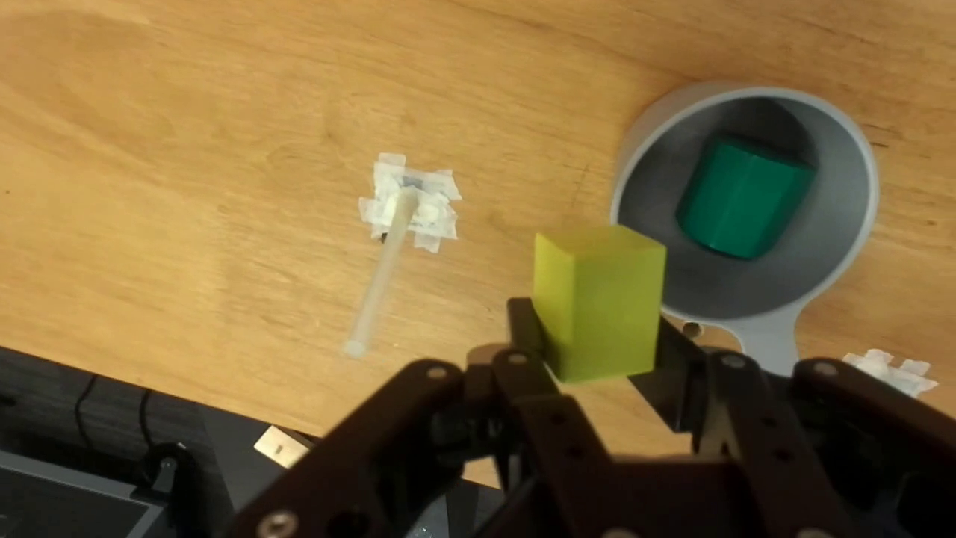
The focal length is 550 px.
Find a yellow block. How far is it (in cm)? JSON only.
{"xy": [612, 306], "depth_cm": 13.2}
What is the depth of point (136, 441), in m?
1.43
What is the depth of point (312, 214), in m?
0.27
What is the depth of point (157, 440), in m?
1.42
